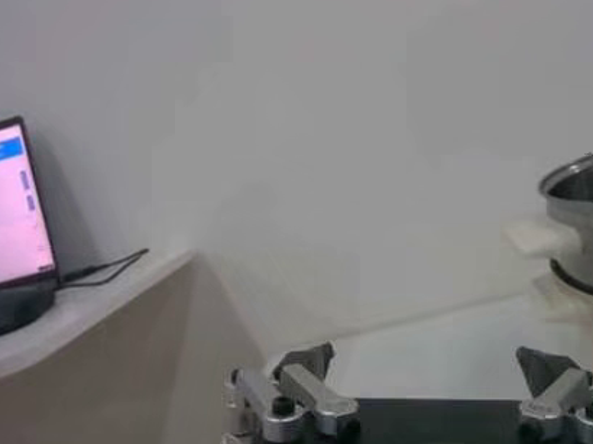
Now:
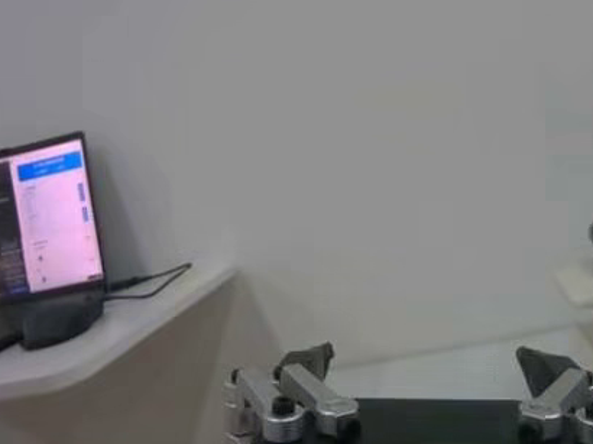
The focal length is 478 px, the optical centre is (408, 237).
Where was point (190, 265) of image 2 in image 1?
[146, 250]
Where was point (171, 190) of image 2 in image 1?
[122, 174]
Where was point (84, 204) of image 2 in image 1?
[29, 193]
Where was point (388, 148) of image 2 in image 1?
[343, 120]
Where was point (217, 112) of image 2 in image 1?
[164, 90]
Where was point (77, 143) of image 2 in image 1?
[16, 129]
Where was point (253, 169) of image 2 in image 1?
[206, 149]
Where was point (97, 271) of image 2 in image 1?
[48, 261]
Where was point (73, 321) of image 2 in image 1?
[20, 309]
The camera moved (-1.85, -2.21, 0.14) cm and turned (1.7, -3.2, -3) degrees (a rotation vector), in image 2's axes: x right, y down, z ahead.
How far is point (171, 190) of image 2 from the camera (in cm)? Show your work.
Match in image 1: (122, 174)
Lens distortion: small
Without the rotation = (122, 174) rotated by (-1.7, 3.2, 3) degrees = (161, 176)
Parallax in y = 176 - 190 = -14 px
Pixels from centre = 176 - 237 = -61 px
Depth = (focal length · move down - pixels from centre · move ahead) / parallax = (478 · (-2.21) - (-61) · 0.14) / (-14) = (-1056.38 - (-8.54)) / (-14) = -1047.84 / (-14) = 74.8 cm
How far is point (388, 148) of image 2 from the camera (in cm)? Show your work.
Match in image 1: (343, 120)
Lens distortion: small
Without the rotation = (343, 120) rotated by (-1.7, 3.2, 3) degrees = (376, 133)
Parallax in y = 133 - 148 = -15 px
Pixels from centre = 133 - 237 = -104 px
Depth = (focal length · move down - pixels from centre · move ahead) / parallax = (478 · (-2.21) - (-104) · 0.14) / (-15) = (-1056.38 - (-14.56)) / (-15) = -1041.82 / (-15) = 69.5 cm
